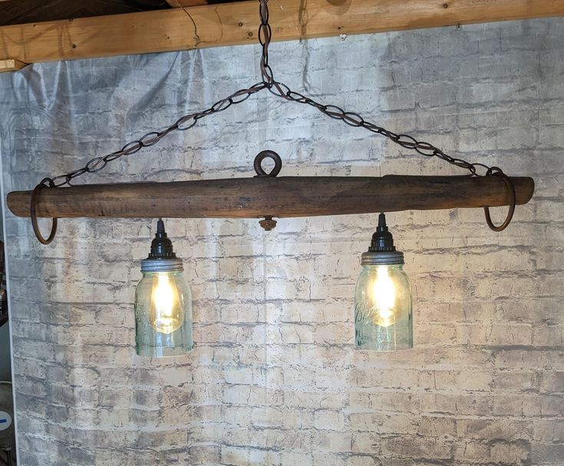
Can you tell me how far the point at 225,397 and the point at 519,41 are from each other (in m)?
1.31

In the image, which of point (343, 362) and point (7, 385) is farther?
point (7, 385)

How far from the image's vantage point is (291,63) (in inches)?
60.3

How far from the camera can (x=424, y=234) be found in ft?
4.85

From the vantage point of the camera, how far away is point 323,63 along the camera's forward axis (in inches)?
59.7

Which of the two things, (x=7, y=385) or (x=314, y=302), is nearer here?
(x=314, y=302)

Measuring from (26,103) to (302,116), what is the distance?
0.86m

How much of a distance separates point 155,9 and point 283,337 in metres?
1.08

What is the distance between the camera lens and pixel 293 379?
60.5 inches

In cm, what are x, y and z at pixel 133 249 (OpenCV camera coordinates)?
(-45, 5, 160)

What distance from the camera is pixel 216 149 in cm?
156

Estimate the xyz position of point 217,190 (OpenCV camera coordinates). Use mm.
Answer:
(-119, -79, 970)

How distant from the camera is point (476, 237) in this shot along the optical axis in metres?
1.46

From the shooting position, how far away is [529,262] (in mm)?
1441

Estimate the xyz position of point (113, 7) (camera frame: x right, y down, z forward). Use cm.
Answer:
(-52, -70, 163)

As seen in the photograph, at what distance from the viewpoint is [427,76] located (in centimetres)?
148

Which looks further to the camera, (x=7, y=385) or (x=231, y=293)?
(x=7, y=385)

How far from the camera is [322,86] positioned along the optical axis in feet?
4.99

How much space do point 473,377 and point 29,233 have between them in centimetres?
138

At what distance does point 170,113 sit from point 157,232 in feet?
1.87

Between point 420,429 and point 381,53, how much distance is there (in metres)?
1.07
